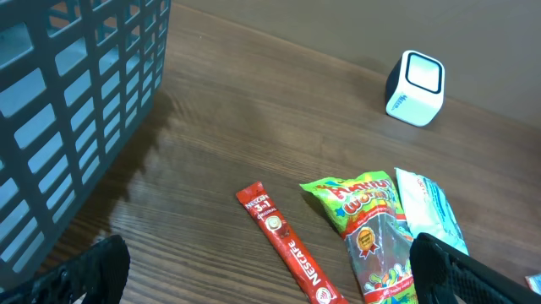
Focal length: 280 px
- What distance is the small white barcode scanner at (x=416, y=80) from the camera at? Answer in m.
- roughly 0.496 m
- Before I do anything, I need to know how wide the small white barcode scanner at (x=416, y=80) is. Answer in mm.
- roughly 109 mm
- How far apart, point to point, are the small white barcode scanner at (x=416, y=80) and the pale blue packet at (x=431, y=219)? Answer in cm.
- roughly 27.5 cm
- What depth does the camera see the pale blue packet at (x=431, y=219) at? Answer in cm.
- roughly 33.5 cm
